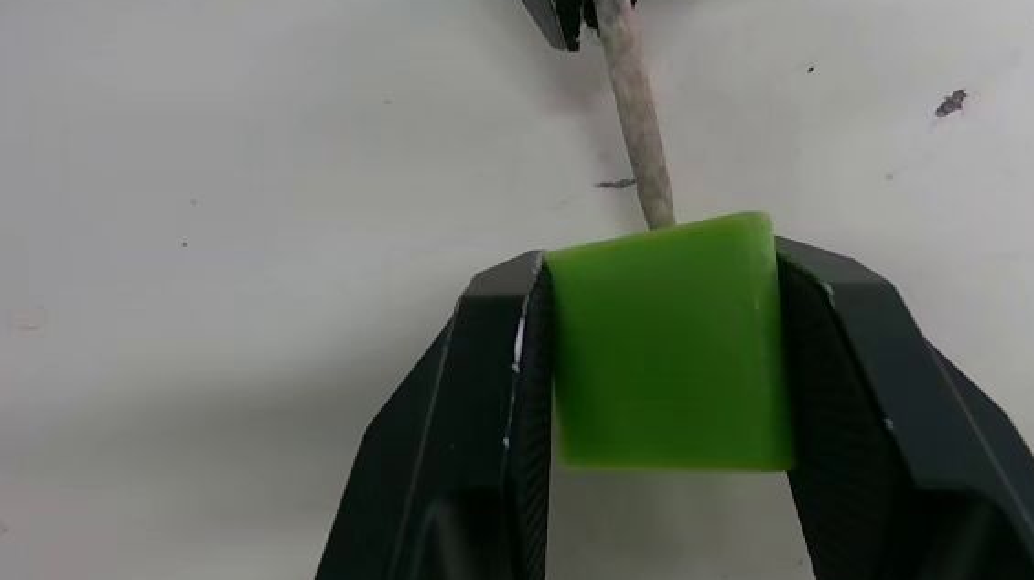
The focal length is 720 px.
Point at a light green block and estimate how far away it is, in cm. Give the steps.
Location: (670, 341)
Endpoints: (660, 231), (678, 468)
Span in pixels = √((678 - 660)² + (468 - 231)²) = 238 px
True span ≈ 2.8 cm
Depth = focal length × true span / span in pixels = 720 × 2.8 / 238 = 8.5 cm
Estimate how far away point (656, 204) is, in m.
0.106
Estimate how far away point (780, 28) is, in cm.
11.7
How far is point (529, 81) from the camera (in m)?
0.119
